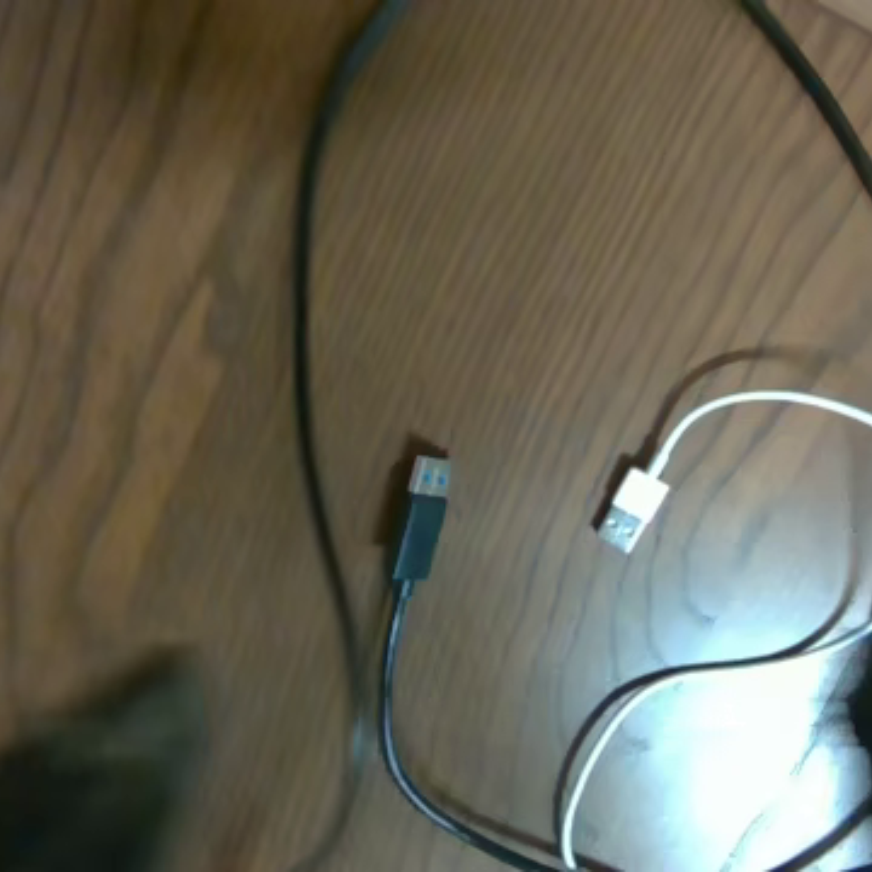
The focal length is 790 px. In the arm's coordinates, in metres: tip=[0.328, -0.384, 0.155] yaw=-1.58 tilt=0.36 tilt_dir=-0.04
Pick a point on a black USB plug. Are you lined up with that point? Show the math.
Black USB plug: pixel (429, 468)
Spot straight below the gripper: (499, 504)
Offset right in the picture: about -0.021 m
Offset up in the picture: about 0.013 m
Picture right, in the arm's axes = (cos(yaw), sin(yaw)) = (cos(-1.58), sin(-1.58)) = (-0.009, -1.000)
Picture up, in the arm's axes = (-sin(yaw), cos(yaw)) = (1.000, -0.009)
Move = offset right * picture right + offset up * picture up = -0.021 * (-0.009, -1.000) + 0.013 * (1.000, -0.009) = (0.013, 0.021) m
Goal = tip + move = (0.328, -0.384) + (0.013, 0.021) = (0.341, -0.363) m
Length of the move = sqrt(0.013^2 + 0.021^2) = 0.025 m
Lined up (within 0.02 m)? 0.025 >= 0.02, so no
